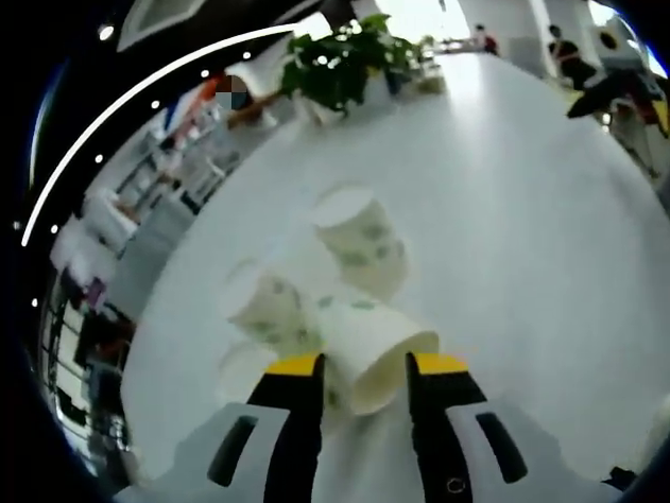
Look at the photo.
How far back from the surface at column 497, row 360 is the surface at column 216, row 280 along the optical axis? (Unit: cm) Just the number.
24.5
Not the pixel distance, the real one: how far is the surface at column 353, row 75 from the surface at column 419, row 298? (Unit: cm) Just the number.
51.5
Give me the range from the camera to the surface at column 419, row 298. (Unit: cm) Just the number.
17.4
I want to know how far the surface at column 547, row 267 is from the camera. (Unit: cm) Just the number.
12.5
